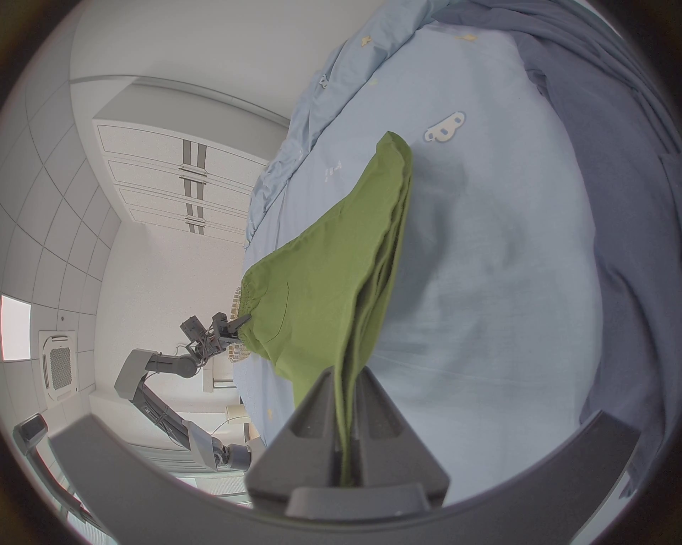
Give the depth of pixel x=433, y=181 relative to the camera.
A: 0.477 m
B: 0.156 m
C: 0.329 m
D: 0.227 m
B: 0.156 m
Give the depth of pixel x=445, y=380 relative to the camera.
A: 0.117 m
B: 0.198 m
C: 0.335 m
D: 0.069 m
A: 0.117 m
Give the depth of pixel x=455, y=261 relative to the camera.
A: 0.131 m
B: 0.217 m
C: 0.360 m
A: 0.131 m
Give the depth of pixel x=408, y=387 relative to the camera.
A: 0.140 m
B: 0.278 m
A: 0.140 m
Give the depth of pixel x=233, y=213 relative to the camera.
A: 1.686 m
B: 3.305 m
A: 1.686 m
